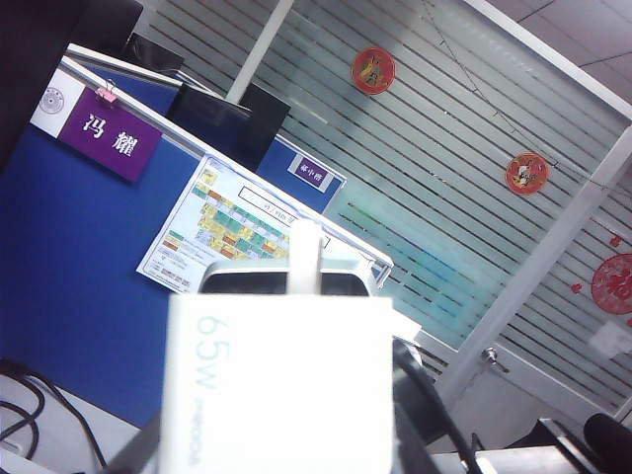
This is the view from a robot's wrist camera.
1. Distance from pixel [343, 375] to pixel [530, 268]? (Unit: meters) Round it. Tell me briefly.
Close to 1.5 metres.
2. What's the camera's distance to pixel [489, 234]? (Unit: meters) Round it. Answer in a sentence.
It's about 1.5 metres away.
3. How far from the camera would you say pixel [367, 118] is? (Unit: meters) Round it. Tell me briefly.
Estimated at 1.4 metres.
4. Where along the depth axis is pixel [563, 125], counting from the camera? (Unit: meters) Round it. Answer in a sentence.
That's 1.4 metres.
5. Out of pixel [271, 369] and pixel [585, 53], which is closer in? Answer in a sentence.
Pixel [271, 369] is the nearer one.
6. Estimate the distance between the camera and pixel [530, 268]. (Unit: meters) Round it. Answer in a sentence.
The depth is 1.5 metres.
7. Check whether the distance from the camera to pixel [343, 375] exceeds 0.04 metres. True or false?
True.
